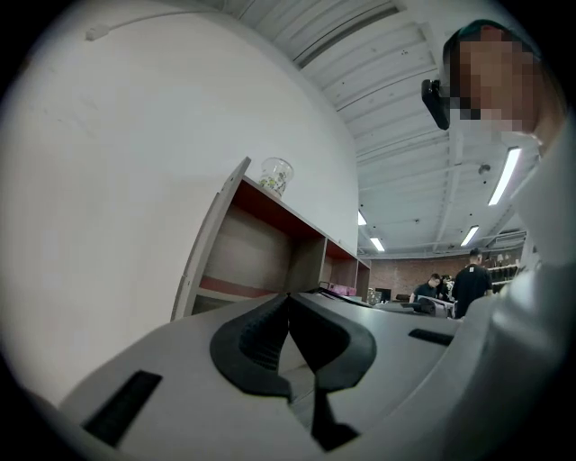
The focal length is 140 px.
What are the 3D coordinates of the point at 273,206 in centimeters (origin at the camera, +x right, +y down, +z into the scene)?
(-3.5, -5.4, 31.6)

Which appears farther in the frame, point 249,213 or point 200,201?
point 249,213

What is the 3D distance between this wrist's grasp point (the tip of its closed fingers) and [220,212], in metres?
0.173

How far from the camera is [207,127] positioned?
310 millimetres

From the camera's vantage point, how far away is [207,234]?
207mm

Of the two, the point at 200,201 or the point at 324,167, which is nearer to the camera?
the point at 200,201

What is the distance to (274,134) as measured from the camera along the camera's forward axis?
1.616ft

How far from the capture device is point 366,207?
8.547 ft

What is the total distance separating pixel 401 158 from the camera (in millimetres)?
1404

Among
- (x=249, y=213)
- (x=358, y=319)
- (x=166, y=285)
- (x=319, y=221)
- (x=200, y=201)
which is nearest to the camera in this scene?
(x=358, y=319)

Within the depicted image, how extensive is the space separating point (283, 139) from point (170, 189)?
475 mm

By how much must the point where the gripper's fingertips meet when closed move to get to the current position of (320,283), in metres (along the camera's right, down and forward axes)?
(0.087, 0.102, 0.261)

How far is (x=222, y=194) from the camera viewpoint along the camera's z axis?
0.885ft

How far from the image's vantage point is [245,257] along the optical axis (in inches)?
14.40

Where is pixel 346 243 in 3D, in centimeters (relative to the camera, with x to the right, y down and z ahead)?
(37.6, 9.1, 82.4)

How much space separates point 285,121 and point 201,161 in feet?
1.562

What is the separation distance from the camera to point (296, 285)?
1.358 feet

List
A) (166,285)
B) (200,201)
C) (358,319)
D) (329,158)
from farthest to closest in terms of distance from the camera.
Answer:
(329,158) → (200,201) → (166,285) → (358,319)

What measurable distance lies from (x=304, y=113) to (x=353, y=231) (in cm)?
84.9

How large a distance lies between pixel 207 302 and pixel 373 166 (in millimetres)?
2317

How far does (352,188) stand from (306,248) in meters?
0.835

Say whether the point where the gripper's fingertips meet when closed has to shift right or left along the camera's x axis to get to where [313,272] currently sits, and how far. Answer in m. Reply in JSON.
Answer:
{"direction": "right", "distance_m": 0.069}

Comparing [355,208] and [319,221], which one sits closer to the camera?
[319,221]

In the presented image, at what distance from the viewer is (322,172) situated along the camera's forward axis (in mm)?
711

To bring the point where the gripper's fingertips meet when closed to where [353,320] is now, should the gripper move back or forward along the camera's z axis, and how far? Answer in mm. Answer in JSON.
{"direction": "back", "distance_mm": 49}

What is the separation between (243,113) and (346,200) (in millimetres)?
802

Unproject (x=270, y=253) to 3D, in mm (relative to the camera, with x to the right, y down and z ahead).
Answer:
(-56, 77, 427)
